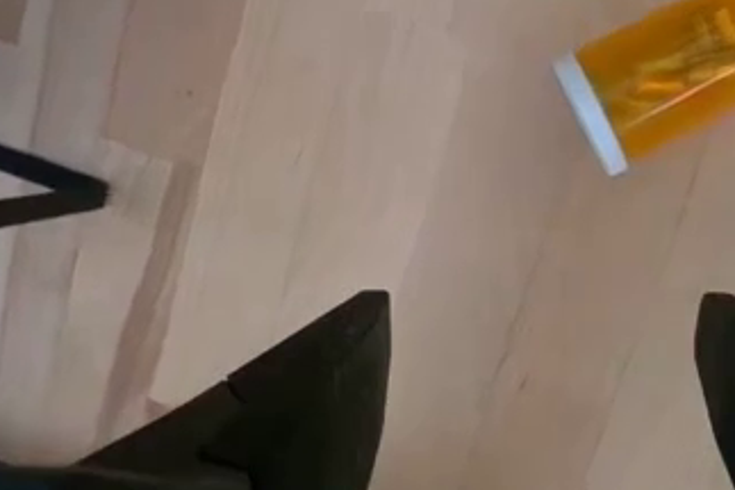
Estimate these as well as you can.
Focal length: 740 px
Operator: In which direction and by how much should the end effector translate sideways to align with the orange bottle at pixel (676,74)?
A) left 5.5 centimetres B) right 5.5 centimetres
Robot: B
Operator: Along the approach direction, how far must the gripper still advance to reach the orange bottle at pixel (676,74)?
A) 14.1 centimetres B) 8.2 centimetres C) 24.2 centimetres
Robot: A
